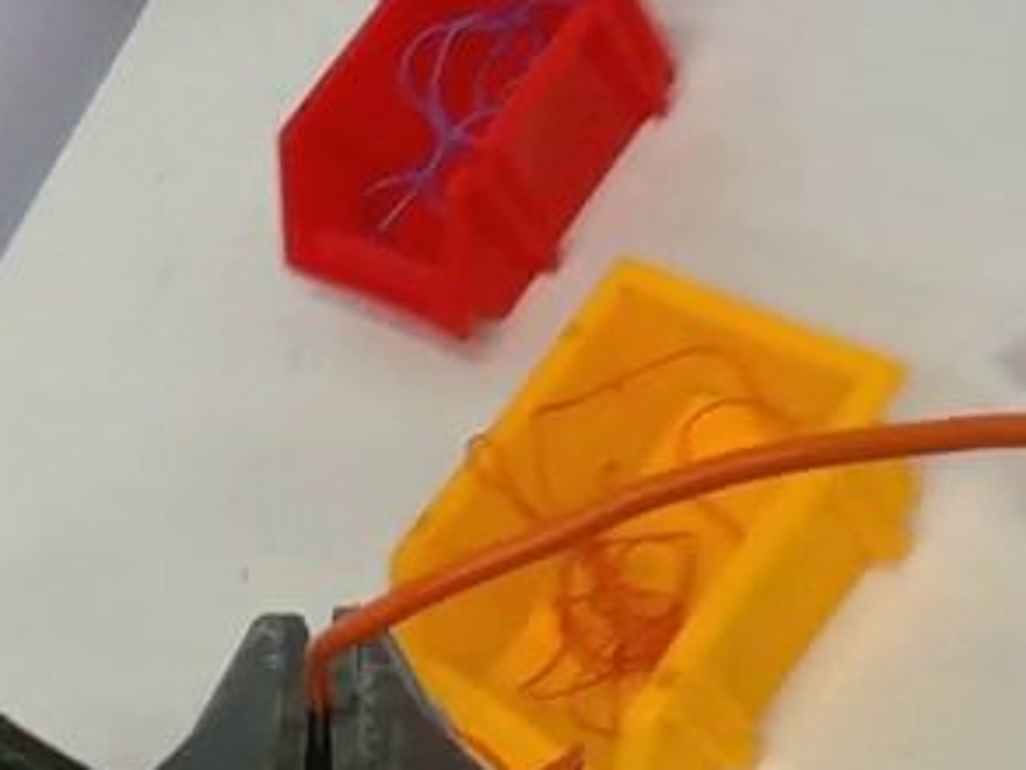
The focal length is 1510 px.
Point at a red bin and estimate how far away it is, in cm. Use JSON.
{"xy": [555, 78], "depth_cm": 61.6}
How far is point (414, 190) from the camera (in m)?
0.696
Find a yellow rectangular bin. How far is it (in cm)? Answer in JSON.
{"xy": [614, 656], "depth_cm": 55.0}
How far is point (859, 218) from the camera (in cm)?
59.5
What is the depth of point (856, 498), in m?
0.473
